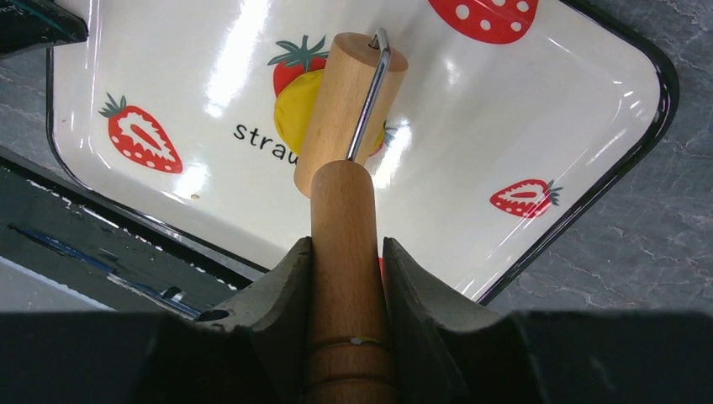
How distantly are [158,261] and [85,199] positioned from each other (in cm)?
8.0

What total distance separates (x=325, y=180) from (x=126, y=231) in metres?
0.261

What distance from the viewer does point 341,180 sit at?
150 mm

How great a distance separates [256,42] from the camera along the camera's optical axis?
222 mm

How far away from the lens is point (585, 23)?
7.65 inches

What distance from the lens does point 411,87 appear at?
0.225m

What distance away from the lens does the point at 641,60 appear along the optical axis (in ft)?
0.648

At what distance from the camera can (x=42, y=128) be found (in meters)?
0.280

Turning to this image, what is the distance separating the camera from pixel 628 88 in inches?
8.16

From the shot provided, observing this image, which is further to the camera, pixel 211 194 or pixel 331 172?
pixel 211 194

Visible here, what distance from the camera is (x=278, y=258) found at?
0.309 meters

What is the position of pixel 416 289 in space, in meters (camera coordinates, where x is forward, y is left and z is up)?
(0.090, -0.015, -0.021)

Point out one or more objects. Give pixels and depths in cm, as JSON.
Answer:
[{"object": "dough", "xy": [293, 114], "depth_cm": 23.7}, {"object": "roller drum", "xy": [348, 102], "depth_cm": 18.0}]

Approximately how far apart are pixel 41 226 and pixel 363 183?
34.5 centimetres

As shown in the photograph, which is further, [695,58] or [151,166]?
[151,166]

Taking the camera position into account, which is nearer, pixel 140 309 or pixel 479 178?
pixel 479 178

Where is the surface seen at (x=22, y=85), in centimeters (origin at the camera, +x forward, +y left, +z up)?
(26.2, 24.2, 8.6)

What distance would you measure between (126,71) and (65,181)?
0.437 feet
